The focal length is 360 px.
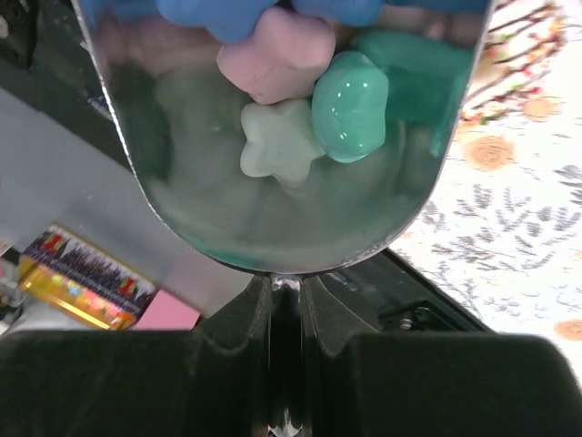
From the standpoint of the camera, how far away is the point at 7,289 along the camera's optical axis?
0.722 metres

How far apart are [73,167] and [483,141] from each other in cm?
38.6

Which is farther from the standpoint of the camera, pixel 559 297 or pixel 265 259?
pixel 559 297

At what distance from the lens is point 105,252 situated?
0.504m

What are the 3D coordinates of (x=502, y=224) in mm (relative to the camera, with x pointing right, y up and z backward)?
(158, -1, -266)

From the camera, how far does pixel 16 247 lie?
23.18 inches

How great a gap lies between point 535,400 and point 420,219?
26.9cm

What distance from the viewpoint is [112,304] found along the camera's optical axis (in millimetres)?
487

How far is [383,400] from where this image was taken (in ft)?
0.099

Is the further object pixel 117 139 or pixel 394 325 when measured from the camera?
pixel 394 325

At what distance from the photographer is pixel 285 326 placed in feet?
0.305

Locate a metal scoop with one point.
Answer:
[283,200]

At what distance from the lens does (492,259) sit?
0.294 metres

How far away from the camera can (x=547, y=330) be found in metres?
0.339

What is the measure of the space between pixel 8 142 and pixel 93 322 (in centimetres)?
34.2

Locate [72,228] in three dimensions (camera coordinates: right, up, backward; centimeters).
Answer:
(-29.8, -0.7, -48.2)

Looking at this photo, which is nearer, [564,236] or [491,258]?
[564,236]

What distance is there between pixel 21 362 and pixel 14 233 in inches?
25.99
